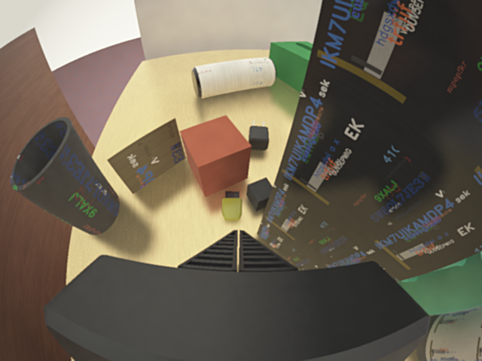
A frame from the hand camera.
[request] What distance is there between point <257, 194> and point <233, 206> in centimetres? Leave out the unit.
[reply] 2.5
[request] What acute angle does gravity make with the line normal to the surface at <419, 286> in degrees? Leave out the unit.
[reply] 90
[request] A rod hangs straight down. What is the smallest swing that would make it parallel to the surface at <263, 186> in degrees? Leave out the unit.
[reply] 90
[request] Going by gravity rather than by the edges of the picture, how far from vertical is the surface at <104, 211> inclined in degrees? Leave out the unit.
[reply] 4
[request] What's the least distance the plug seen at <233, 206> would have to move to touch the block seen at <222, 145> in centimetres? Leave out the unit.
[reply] 0.7
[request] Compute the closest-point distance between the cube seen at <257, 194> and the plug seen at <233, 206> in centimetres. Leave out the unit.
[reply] 0.7
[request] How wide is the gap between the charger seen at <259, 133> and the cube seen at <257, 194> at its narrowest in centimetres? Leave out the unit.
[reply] 5.1
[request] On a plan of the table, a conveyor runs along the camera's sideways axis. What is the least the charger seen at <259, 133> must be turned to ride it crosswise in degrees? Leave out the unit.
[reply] 0
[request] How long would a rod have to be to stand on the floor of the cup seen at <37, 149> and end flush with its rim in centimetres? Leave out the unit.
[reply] 9.7
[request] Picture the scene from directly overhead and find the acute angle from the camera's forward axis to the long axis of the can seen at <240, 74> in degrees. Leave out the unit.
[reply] 64
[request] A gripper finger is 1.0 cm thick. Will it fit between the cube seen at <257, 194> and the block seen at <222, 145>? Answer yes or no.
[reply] Yes.
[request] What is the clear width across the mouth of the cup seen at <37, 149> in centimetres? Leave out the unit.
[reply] 6.6
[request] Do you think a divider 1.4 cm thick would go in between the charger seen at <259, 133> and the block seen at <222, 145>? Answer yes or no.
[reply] Yes.
